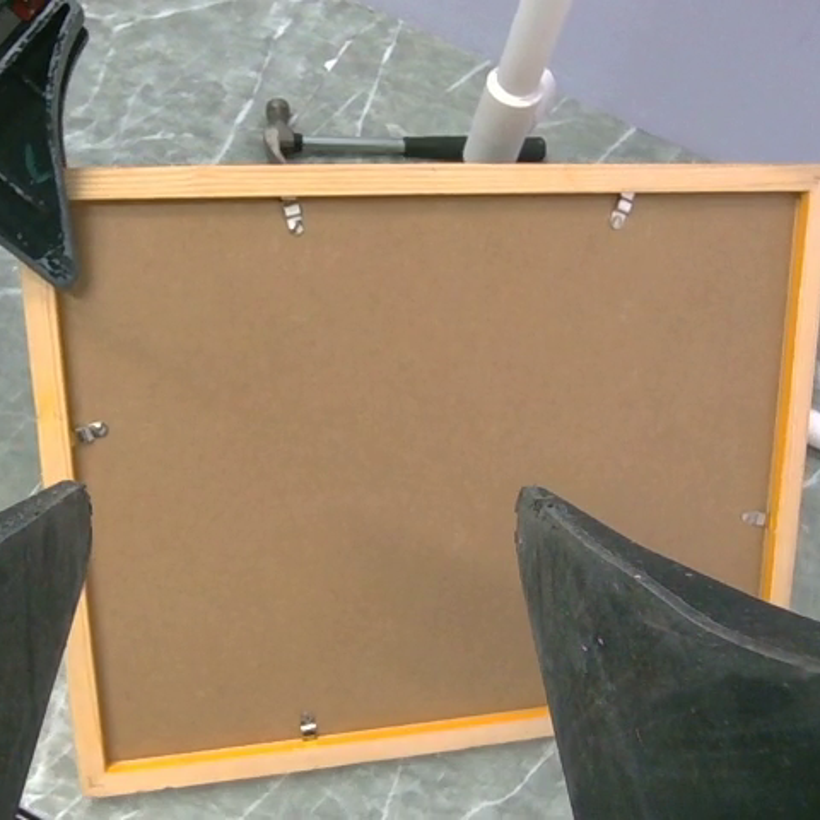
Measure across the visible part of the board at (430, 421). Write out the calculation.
True size ~ 32.3 cm
Edge pixels: (425, 164), (437, 750)
Size in the image = sqrt((437 - 425)**2 + (750 - 164)**2) = 586 px
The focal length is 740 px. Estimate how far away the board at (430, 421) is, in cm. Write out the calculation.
Distance from the camera = focal length * true size / size in the image = 740 * 32.3 / 586 = 40.8 cm
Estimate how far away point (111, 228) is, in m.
0.347
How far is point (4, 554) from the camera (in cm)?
11.0
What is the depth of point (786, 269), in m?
0.400
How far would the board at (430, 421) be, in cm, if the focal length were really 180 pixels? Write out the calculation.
Distance from the camera = focal length * true size / size in the image = 180 * 32.3 / 586 = 9.9 cm
